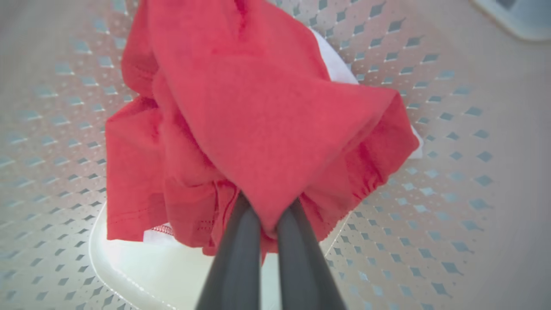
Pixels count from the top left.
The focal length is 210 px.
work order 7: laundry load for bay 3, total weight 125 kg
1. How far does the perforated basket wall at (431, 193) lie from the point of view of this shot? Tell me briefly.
12.3 cm or so.
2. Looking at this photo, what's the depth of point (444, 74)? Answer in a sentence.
It's 10.1 cm away.
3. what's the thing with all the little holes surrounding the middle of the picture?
a plastic basket
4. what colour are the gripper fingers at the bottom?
dark grey
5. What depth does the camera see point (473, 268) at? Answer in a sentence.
The camera is 9.0 cm from point (473, 268).
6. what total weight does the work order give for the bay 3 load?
the work order gives a total weight of 125 kg.
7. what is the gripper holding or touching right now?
a red piece of cloth
